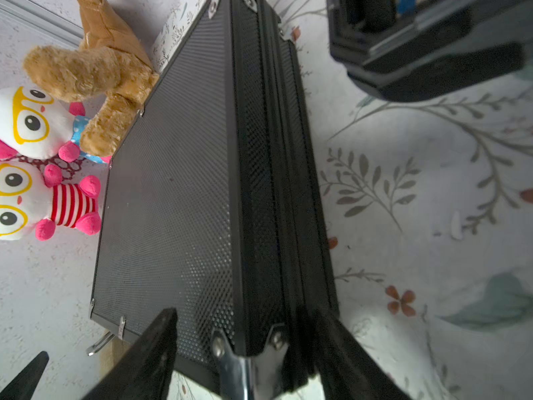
In this picture, how far from the camera is the silver latch at [249, 375]? Report lengths in centimeters. Leave out the unit.
Answer:
8
